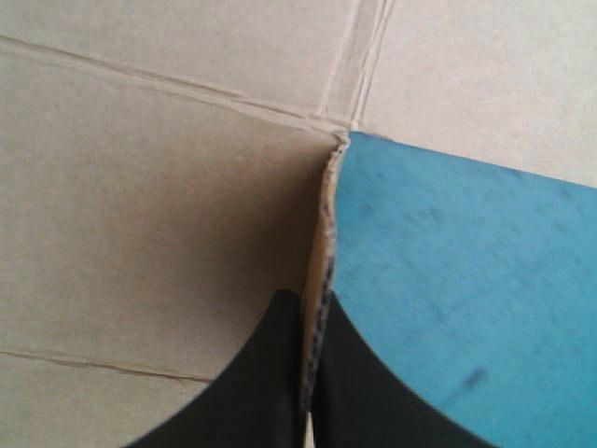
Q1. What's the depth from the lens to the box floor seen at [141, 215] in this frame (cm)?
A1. 15.1cm

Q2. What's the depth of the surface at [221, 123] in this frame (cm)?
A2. 14.6cm

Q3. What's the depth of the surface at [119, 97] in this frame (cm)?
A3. 14.0cm

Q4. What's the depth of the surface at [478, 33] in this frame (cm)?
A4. 14.6cm

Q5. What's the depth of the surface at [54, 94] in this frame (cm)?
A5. 13.8cm

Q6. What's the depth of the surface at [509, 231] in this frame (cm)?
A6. 16.6cm

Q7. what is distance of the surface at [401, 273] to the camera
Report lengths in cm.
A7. 16.7cm

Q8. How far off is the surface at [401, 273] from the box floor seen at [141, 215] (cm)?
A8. 9.3cm

